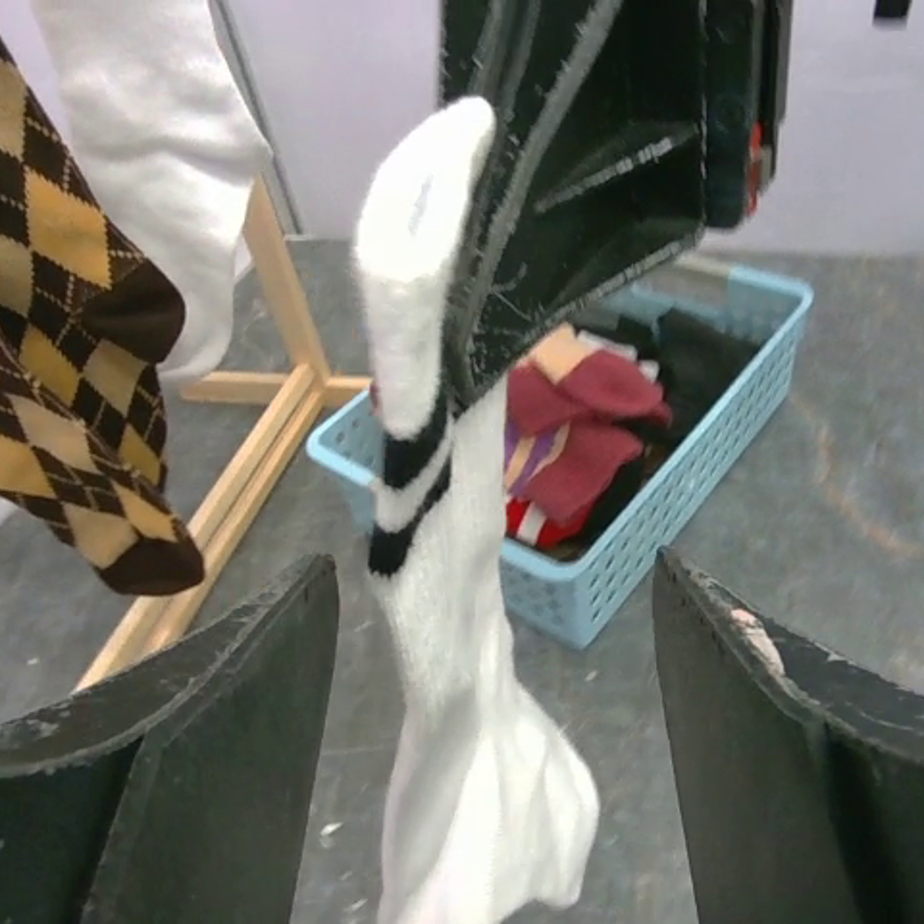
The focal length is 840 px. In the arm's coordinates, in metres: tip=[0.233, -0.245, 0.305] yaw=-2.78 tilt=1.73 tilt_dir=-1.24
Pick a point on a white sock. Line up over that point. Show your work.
White sock: at (493, 797)
Spot straight below the gripper: (493, 568)
Gap right in the picture ≈ -0.012 m
Gap up in the picture ≈ -0.009 m
Picture right, in the arm's axes = (cos(yaw), sin(yaw)) = (cos(-2.78), sin(-2.78)) = (-0.935, -0.354)
Picture up, in the arm's axes = (-sin(yaw), cos(yaw)) = (0.354, -0.935)
Move = gap right · picture right + gap up · picture up = -0.012 · (-0.935, -0.354) + (-0.009) · (0.354, -0.935) = (0.008, 0.013) m
Target = tip + move = (0.233, -0.245) + (0.008, 0.013) = (0.241, -0.232) m
Distance to move = √(0.008² + 0.013²) = 0.015 m
Already lined up (within 0.02 m)? 0.015 < 0.02, so yes
